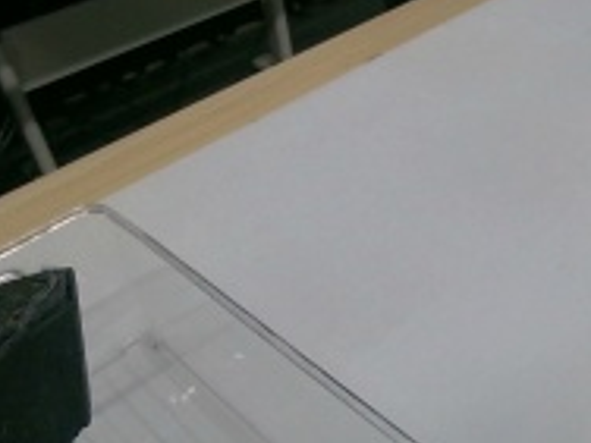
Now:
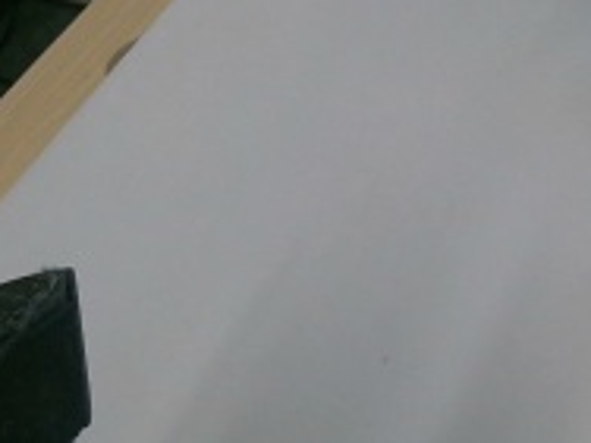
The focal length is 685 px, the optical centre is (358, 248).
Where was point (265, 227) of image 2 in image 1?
[477, 167]
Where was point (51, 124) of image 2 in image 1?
[314, 83]
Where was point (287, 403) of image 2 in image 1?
[470, 271]
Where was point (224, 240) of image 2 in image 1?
[442, 168]
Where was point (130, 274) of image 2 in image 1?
[361, 172]
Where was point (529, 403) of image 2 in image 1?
out of view
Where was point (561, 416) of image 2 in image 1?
out of view
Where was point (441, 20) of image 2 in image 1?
out of view
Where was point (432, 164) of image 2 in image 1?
out of view
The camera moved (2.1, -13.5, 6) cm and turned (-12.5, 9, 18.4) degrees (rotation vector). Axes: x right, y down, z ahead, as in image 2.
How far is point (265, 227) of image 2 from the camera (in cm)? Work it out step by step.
In image 1: (477, 167)
Lens distortion: small
Corrected for the turn = (477, 167) rotated by (12.5, -9, -18.4) degrees = (316, -5)
Shift in y = -5 - 227 = -232 px
Pixels from centre = -5 - 248 = -253 px
Depth = (focal length × move down - pixels from centre × move ahead) / shift = (685 × (-13.5) - (-253) × 6) / (-232) = (-9247.5 - (-1518)) / (-232) = -7729.5 / (-232) = 33.3 cm
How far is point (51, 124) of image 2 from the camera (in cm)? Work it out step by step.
In image 1: (314, 83)
Lens distortion: small
Corrected for the turn = (314, 83) rotated by (12.5, -9, -18.4) degrees = (116, -48)
Shift in y = -48 - 124 = -172 px
Pixels from centre = -48 - 248 = -296 px
Depth = (focal length × move down - pixels from centre × move ahead) / shift = (685 × (-13.5) - (-296) × 6) / (-172) = (-9247.5 - (-1776)) / (-172) = -7471.5 / (-172) = 43.4 cm
